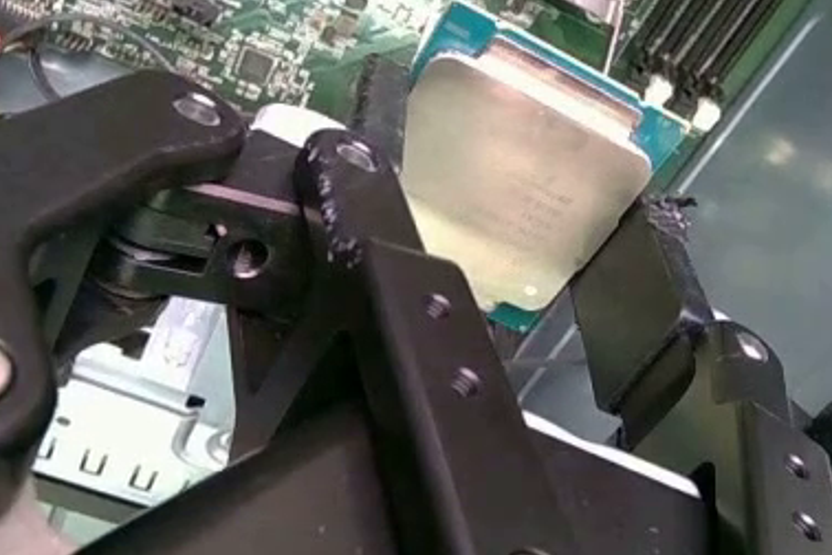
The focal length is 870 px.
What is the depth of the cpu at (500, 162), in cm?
15.5
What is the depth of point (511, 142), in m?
0.149
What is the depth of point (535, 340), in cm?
39.6
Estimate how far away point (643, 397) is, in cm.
13.0
